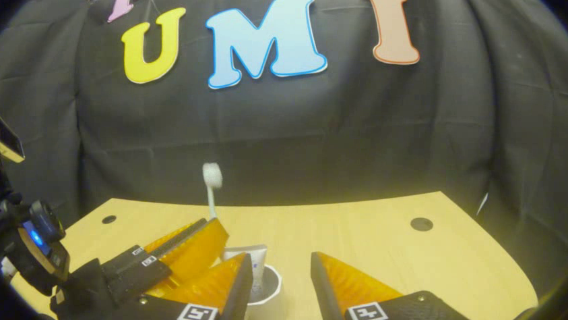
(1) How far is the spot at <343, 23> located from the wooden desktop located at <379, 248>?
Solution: 62.3cm.
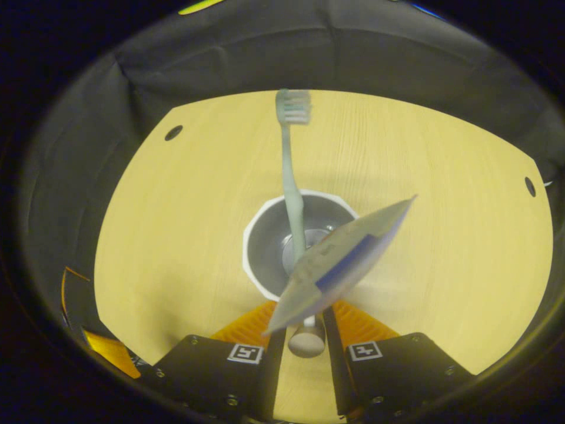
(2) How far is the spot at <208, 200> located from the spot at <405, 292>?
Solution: 28.0cm.
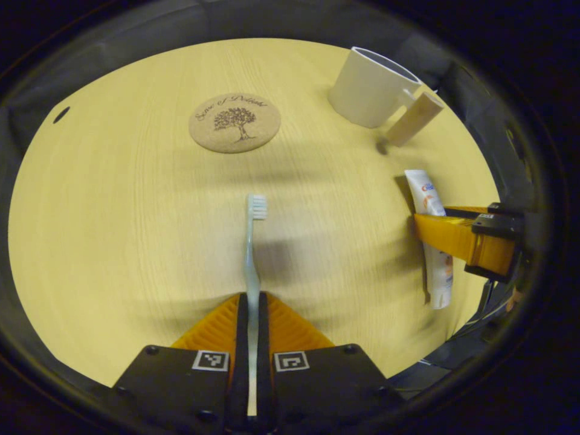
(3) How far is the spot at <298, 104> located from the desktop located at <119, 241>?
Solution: 25.4cm.
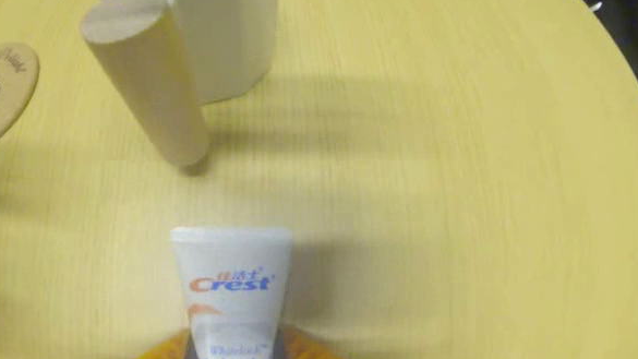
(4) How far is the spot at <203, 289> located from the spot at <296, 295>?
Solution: 3.9cm.
